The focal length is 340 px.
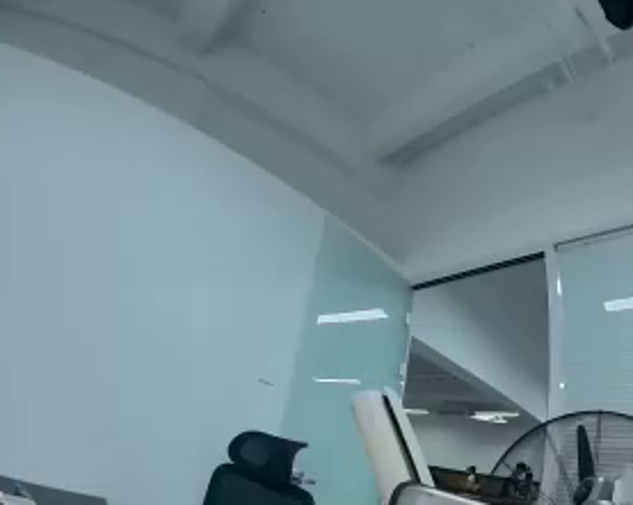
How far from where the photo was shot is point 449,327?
3.23m

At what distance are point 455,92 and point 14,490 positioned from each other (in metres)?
3.56

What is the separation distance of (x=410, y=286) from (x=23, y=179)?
250.0 cm

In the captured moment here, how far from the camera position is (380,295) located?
238.7 cm

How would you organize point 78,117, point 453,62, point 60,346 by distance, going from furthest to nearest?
1. point 453,62
2. point 78,117
3. point 60,346

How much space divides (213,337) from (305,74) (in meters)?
2.36

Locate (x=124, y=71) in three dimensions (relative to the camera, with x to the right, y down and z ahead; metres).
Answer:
(-1.183, -1.254, 2.076)

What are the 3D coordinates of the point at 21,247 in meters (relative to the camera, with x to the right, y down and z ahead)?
(-1.214, -0.100, 1.182)

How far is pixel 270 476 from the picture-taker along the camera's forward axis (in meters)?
1.06

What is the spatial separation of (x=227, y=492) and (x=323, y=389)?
87.4cm

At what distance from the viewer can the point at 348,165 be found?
3095 millimetres

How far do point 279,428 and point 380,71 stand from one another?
2.83m

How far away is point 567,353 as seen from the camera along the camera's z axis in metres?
1.59

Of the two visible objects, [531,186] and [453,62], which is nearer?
[531,186]

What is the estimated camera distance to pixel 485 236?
8.313 ft

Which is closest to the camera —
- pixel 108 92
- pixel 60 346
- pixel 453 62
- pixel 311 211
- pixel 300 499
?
pixel 300 499

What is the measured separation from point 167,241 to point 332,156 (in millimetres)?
1790

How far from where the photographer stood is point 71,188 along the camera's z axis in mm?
1419

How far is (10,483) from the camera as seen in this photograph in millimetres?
745

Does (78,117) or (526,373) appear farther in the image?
(526,373)

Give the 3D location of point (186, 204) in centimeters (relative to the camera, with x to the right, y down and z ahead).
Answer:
(-66.5, -27.2, 177.1)

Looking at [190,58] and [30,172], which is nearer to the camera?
[30,172]

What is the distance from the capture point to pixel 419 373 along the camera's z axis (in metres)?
3.71
